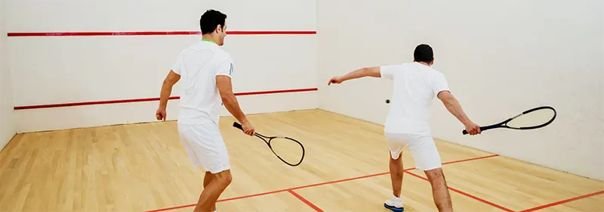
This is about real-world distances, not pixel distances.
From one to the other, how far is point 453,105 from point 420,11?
279 cm

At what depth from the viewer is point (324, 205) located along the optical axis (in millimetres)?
2721

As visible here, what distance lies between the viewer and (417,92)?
2.22 m

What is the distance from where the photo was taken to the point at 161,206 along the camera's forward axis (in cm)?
271

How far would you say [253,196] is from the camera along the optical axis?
289cm

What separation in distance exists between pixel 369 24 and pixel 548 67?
2331mm

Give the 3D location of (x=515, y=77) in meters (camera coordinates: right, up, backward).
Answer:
(1.61, 0.21, -3.71)

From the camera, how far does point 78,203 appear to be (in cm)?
277

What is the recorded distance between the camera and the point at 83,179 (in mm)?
3262

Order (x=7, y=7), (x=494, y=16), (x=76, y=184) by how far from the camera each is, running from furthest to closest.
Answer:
(x=7, y=7)
(x=494, y=16)
(x=76, y=184)

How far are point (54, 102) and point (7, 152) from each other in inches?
49.6

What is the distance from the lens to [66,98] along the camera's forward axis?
534 centimetres

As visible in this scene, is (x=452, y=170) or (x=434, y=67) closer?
(x=452, y=170)

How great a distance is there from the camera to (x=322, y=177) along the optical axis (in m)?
3.30

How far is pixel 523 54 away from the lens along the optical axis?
3.63 metres

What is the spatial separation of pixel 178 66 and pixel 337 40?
164 inches

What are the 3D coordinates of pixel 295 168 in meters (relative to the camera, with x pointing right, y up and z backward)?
(-0.05, -0.45, -3.54)

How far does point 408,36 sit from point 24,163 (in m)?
3.51

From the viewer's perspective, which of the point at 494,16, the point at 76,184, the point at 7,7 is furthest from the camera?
the point at 7,7

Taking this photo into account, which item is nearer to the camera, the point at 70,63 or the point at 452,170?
the point at 452,170

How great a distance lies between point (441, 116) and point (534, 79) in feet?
3.47

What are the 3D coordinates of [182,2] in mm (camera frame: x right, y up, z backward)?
(-1405, 1210, -5785)

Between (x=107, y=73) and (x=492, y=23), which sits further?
(x=107, y=73)
